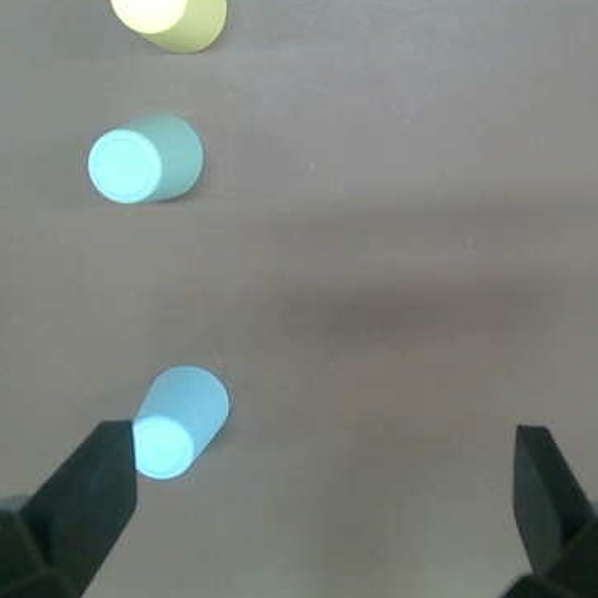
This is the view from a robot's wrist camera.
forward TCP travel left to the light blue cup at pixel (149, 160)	327 millimetres
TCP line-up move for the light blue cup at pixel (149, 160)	left: 154 millimetres and up: 56 millimetres
